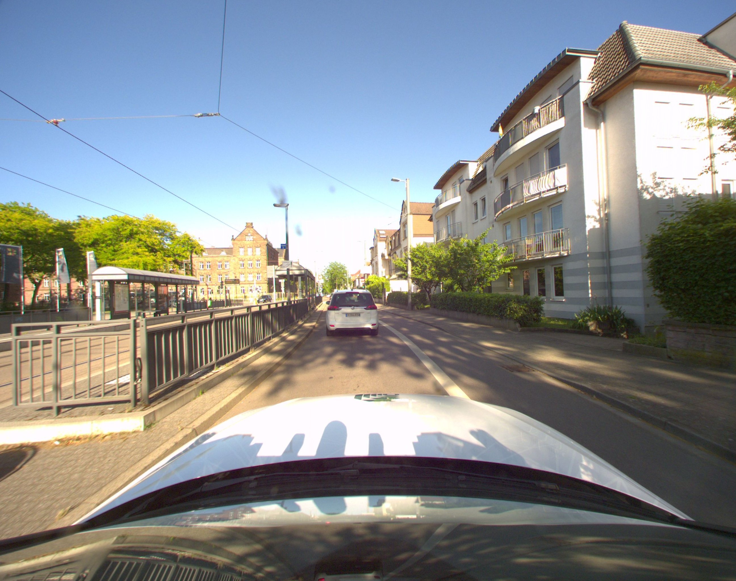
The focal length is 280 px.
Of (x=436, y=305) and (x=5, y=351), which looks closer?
(x=5, y=351)

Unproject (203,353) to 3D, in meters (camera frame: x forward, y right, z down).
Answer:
(4.30, -2.65, 1.00)

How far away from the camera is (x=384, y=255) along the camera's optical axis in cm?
5085

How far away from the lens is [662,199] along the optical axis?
10.0m

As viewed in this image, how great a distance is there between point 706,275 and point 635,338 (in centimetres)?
200

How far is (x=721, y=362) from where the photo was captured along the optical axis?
4.37 m

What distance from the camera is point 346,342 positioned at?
8291 millimetres

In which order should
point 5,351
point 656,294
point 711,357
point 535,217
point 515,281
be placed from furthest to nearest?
point 515,281 → point 535,217 → point 5,351 → point 656,294 → point 711,357

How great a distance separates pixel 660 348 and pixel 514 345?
269cm

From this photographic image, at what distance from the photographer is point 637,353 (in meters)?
5.49

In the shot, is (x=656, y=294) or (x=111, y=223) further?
(x=111, y=223)

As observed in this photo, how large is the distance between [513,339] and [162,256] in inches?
1743

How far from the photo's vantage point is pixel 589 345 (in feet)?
21.8

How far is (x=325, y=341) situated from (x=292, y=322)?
222 centimetres

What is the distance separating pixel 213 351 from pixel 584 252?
43.5ft

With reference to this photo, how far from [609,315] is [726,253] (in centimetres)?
677

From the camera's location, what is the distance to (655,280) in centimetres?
515

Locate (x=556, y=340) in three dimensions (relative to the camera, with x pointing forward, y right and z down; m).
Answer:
(7.40, 4.92, 1.36)

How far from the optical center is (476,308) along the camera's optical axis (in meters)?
11.6

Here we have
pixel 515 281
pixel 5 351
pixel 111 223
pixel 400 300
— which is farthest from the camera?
pixel 111 223

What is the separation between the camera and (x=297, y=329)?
10255 mm

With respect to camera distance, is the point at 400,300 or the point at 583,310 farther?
the point at 400,300

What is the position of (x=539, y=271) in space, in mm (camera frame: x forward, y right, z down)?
(15634, 9454, -948)
